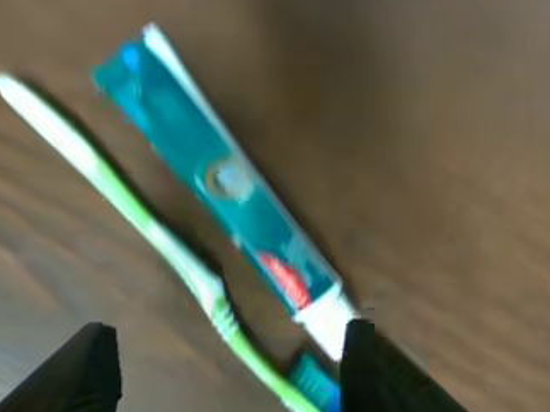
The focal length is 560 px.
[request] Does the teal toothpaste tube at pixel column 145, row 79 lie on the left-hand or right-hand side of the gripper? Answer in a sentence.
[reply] In the photo, the teal toothpaste tube at pixel column 145, row 79 is found to the left of the gripper.
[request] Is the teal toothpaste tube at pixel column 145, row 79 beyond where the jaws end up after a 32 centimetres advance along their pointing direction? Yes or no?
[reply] no
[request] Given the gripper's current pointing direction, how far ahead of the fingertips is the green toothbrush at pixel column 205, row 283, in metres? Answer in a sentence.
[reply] Along where the gripper points, the separation between its tips and the green toothbrush at pixel column 205, row 283 is 0.093 metres.
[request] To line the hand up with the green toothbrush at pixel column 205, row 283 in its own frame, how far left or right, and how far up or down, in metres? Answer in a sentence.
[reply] The alignment correction needed for the green toothbrush at pixel column 205, row 283 in the gripper frame is 0.003 metres to the left and 0.061 metres down.
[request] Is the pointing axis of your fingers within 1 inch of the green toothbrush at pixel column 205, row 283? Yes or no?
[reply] no
